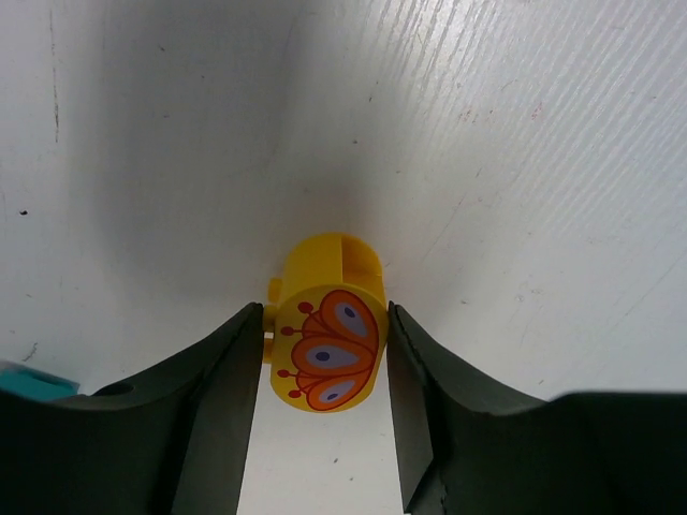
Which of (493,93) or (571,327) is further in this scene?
(571,327)

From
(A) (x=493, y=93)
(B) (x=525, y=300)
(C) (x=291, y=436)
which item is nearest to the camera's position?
(A) (x=493, y=93)

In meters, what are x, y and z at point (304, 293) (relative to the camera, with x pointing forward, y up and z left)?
(0.126, -0.009, 0.012)

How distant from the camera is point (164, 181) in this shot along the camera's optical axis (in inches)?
5.57

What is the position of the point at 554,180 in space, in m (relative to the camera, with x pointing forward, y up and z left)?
(0.144, 0.029, -0.072)

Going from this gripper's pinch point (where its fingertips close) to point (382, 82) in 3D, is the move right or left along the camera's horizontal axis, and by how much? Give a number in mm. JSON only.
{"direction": "right", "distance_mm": 18}

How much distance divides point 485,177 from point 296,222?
0.067 m

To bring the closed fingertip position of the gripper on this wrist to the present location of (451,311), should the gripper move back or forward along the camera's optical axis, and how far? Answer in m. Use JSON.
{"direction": "forward", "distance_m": 0.027}

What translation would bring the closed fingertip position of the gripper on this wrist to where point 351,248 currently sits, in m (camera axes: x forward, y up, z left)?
(0.003, 0.022, -0.009)

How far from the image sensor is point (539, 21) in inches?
4.58

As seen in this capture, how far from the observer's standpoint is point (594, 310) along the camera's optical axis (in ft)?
0.585

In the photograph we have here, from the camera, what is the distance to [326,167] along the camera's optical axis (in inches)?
5.50

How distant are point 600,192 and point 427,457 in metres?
0.119

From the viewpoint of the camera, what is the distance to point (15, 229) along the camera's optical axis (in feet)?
0.494

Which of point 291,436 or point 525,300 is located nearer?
point 525,300

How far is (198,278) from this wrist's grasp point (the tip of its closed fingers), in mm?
54

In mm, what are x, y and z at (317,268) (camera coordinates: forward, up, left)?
(134, -2, 9)

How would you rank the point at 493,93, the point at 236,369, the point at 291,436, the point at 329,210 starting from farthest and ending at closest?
the point at 291,436 → the point at 329,210 → the point at 493,93 → the point at 236,369

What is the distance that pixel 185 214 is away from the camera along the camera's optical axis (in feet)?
0.487

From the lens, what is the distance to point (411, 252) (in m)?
0.160

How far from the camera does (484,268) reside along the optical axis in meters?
0.165

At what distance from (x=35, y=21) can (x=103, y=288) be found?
9.3 centimetres

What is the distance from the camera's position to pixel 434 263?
0.163 metres

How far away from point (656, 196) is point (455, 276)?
75 millimetres

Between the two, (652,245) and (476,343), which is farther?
(476,343)

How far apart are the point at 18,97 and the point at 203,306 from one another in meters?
0.092
